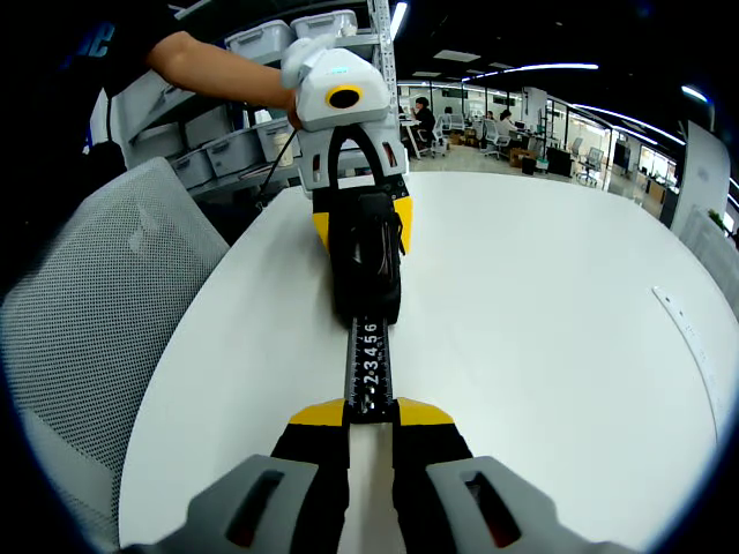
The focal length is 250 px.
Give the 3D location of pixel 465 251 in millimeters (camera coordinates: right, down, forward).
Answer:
(97, -36, 243)

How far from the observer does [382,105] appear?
0.488 feet

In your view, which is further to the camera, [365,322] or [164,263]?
[164,263]

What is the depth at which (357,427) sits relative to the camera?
0.389 feet

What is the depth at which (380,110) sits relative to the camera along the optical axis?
154 mm

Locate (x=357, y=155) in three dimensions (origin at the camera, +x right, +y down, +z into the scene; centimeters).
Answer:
(-6.9, -54.9, 92.7)

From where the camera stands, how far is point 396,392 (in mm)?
135

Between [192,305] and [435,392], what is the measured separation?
254mm

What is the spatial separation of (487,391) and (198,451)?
19.1 cm

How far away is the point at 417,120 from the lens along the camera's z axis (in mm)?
3421

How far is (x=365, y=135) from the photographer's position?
186 mm

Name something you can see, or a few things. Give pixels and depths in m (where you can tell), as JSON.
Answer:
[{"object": "grey mesh chair", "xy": [104, 335]}, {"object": "blade", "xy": [370, 364], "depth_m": 0.137}, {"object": "case", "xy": [367, 259], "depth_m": 0.147}]

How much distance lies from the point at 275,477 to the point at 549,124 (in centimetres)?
592.3

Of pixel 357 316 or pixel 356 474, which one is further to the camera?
pixel 357 316

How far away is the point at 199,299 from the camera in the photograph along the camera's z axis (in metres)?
0.22

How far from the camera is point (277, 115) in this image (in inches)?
40.37

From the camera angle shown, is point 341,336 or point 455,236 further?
point 455,236

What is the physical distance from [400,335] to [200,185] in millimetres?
1608
